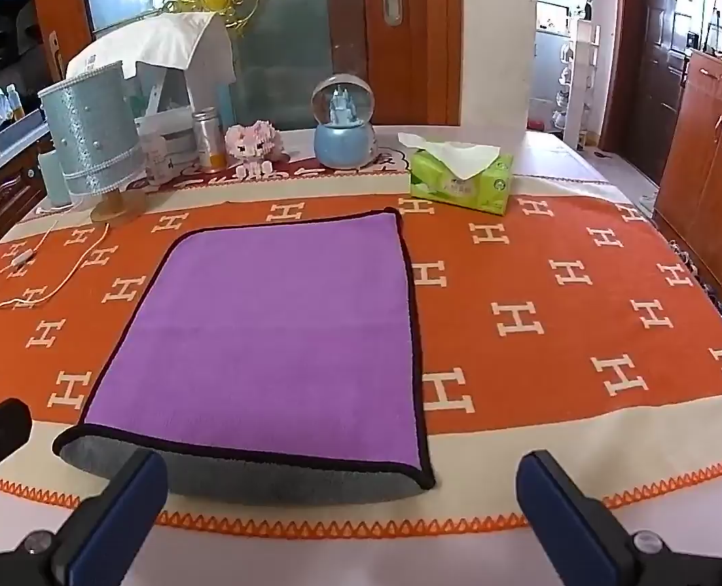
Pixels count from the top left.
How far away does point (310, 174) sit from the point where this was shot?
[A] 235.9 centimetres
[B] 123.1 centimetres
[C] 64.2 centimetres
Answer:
[C]
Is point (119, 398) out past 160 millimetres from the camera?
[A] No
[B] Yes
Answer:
[B]
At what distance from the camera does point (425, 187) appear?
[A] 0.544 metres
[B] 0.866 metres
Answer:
[A]
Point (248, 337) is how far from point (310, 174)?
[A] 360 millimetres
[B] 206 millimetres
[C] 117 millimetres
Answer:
[A]
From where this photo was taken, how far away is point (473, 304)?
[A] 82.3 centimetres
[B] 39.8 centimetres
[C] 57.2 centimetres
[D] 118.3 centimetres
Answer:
[B]
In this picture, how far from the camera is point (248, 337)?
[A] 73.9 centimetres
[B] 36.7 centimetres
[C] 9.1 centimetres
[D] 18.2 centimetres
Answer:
[B]
